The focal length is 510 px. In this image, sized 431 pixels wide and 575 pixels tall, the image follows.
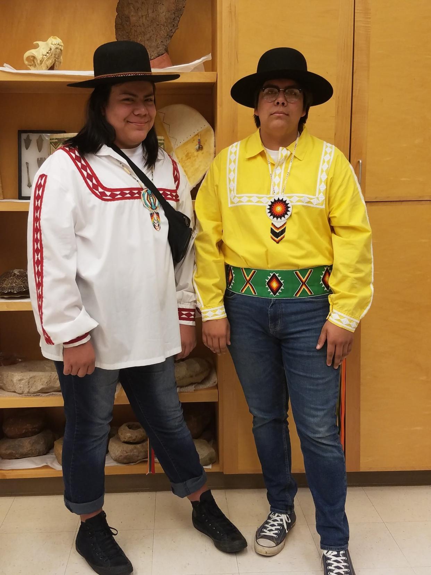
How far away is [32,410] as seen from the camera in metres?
2.34

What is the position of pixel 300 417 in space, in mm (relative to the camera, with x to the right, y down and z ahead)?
(268, 409, 1619)

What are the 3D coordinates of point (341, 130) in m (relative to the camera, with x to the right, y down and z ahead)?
(0.48, -0.59, 1.95)

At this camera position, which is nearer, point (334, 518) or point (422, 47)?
point (334, 518)

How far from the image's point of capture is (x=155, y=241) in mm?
1579

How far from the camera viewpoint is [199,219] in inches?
67.7

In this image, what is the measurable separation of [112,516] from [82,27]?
80.9 inches

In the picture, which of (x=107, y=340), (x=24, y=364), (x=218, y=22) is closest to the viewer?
(x=107, y=340)

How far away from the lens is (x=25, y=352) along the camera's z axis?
244cm

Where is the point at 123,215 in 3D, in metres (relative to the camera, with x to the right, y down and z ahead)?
(-0.27, -0.21, 1.52)

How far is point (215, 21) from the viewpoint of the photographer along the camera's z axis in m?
2.04

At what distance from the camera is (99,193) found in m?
1.49

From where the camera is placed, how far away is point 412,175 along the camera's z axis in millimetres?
1970

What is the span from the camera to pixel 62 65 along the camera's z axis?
2268 mm

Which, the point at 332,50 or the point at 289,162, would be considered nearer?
the point at 289,162

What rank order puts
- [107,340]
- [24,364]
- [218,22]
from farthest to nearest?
[24,364] > [218,22] > [107,340]

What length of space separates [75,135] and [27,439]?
4.33 feet

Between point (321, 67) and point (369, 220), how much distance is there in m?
0.60

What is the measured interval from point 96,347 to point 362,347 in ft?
3.54

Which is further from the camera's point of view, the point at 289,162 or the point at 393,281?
the point at 393,281

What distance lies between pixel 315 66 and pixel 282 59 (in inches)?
17.5

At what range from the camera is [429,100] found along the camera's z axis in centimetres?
194

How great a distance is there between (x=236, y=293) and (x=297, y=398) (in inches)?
15.1
